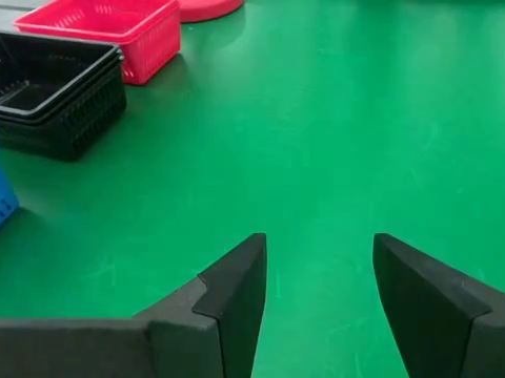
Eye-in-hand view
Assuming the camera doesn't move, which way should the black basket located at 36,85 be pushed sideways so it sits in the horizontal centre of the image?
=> right
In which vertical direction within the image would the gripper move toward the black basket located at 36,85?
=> up
